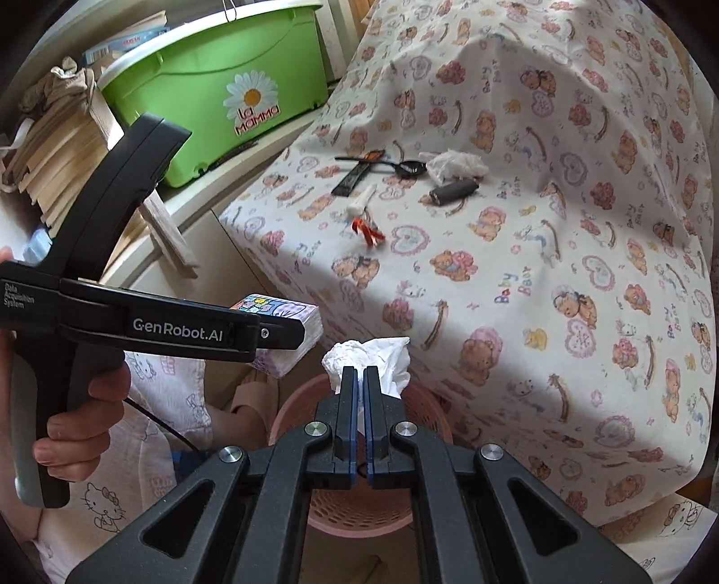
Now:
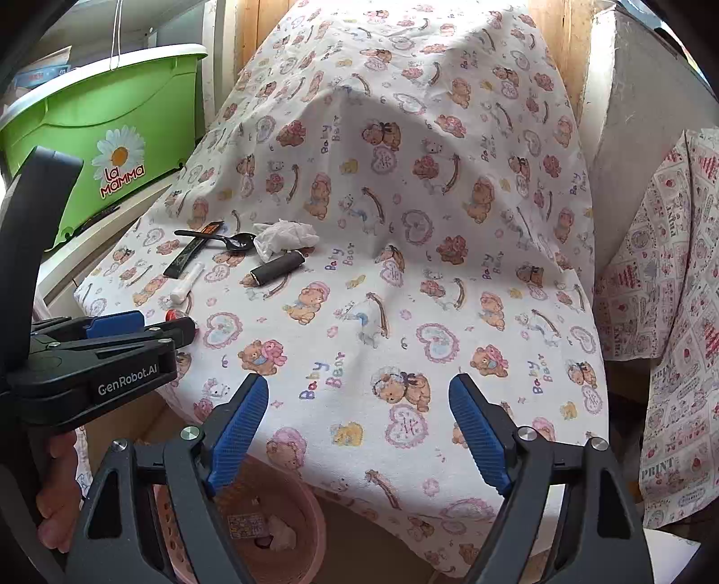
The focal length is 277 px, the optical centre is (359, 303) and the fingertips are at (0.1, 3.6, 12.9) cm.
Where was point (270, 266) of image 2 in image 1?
[447, 188]
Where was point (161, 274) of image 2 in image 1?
[327, 193]
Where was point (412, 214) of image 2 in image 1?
[569, 157]
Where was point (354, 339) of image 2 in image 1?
[537, 257]
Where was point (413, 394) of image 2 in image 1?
[584, 312]
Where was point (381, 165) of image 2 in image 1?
[540, 108]
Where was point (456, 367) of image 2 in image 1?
[614, 296]
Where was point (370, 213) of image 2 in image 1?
[534, 151]
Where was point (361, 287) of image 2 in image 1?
[534, 215]
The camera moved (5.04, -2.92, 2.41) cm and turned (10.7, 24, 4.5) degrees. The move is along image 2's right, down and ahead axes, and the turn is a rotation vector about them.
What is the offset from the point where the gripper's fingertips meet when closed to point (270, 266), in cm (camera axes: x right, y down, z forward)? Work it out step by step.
Match in image 1: (447, 188)
Lens distortion: too large to triangulate
Depth by eye ~ 23.7 cm
Right of the camera ~ -7.9 cm
Down from the camera ~ -3.3 cm
Offset = (right, down, depth) - fingertips = (-7.9, -3.3, 23.7) - (0.1, 3.6, 12.9) = (-8.0, -6.9, 10.8) cm
Between the fingers? no
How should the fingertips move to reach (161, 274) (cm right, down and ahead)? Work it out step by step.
Match in image 1: (327, 193)
Lens distortion: too large to triangulate
Depth by eye ~ 23.6 cm
Right of the camera ~ -20.8 cm
Down from the camera ~ -3.0 cm
Offset = (right, down, depth) - fingertips = (-20.8, -3.0, 23.6) - (0.1, 3.6, 12.9) = (-20.9, -6.6, 10.7) cm
Between the fingers? no
